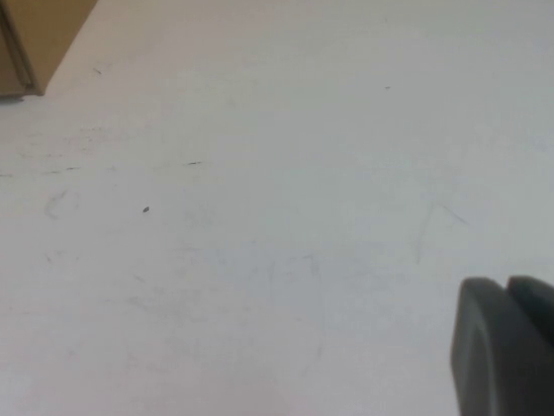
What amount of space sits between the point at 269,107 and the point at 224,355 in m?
0.21

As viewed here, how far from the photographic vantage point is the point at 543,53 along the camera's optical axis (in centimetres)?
45.8

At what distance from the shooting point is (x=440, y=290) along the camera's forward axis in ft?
0.96

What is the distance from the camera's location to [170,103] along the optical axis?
0.44 m

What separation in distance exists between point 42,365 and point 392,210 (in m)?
0.20

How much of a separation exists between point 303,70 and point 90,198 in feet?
0.63

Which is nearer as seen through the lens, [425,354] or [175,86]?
[425,354]

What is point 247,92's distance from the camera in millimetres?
449

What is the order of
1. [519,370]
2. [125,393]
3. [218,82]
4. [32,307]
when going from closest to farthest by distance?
1. [519,370]
2. [125,393]
3. [32,307]
4. [218,82]

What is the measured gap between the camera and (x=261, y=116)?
16.63 inches

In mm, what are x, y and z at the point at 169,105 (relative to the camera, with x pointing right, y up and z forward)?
(-78, 74, 442)

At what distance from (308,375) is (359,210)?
0.11 metres

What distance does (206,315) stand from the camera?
293 millimetres

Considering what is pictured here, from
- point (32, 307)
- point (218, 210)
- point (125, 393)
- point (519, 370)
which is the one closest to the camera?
point (519, 370)

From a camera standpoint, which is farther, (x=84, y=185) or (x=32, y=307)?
(x=84, y=185)

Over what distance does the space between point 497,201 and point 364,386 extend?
0.14 m

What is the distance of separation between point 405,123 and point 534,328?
0.32m

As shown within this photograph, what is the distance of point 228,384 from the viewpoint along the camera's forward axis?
0.26 m

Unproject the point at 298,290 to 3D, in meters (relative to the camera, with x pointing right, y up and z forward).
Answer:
(0.011, -0.041, 0.301)

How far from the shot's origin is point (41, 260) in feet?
1.08

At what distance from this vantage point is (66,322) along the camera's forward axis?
29.7 cm

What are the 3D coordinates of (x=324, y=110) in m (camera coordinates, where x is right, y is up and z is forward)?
(0.032, 0.067, 0.422)

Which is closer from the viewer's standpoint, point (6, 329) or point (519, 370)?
point (519, 370)
